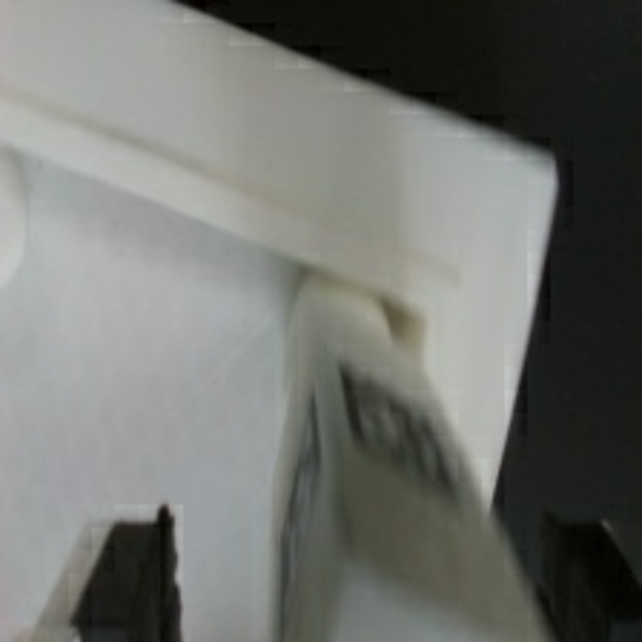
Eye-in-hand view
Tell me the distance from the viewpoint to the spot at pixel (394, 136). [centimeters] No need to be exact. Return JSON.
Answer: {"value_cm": 11}
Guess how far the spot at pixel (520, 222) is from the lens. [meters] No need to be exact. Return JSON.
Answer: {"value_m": 0.12}
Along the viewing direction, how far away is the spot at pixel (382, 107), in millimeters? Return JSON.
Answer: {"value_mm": 114}
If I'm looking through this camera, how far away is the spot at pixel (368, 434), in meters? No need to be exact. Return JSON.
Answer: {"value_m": 0.08}
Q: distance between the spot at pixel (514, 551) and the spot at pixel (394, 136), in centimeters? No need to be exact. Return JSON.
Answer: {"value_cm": 11}
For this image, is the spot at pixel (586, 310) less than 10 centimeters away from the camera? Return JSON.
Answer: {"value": false}
